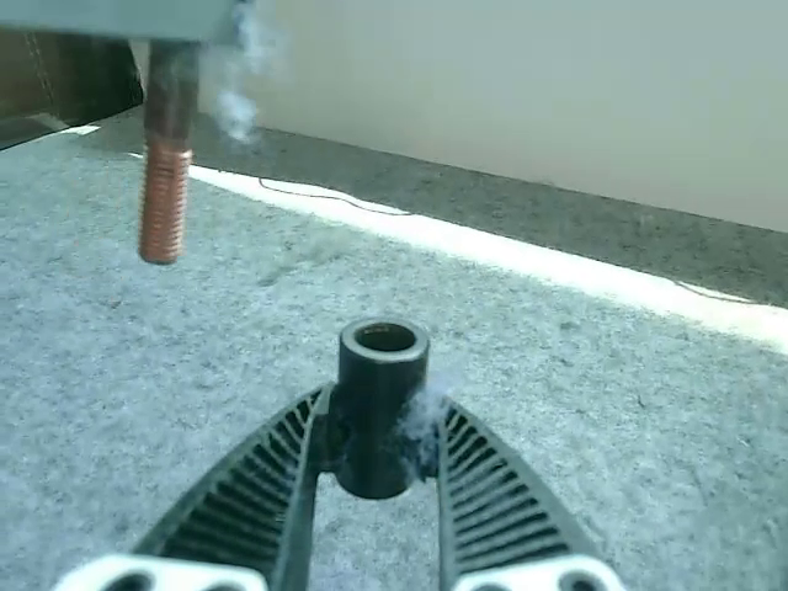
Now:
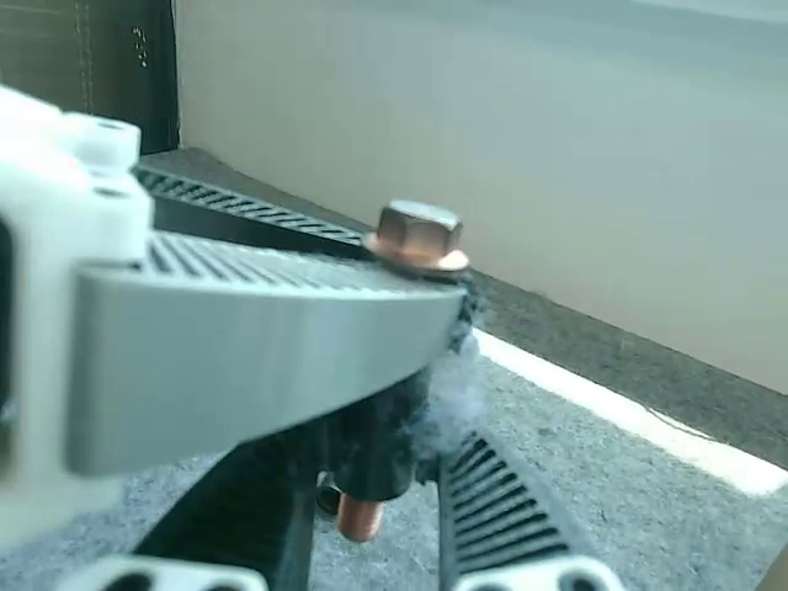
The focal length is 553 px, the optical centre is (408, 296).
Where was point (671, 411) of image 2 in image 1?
[703, 281]
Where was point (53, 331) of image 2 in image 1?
out of view
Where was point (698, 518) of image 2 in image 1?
[745, 388]
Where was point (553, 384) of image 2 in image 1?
[571, 275]
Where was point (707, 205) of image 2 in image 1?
[717, 44]
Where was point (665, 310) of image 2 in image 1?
[685, 174]
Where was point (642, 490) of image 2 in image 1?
[679, 369]
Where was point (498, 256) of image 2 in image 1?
[495, 151]
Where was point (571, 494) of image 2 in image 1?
[603, 385]
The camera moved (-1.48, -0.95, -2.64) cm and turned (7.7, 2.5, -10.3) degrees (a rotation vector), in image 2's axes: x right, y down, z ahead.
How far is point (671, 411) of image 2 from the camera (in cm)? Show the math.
In image 1: (703, 281)
Lens distortion: small
Corrected for the turn = (703, 281) rotated by (-7.7, -2.5, 10.3) degrees = (667, 405)
Parallax in y = 405 − 411 = -6 px, too small to triangulate
Depth ≈ 38.1 cm
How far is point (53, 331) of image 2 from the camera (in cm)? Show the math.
In image 1: out of view, so can't triangulate
Depth ≈ 4.8 cm
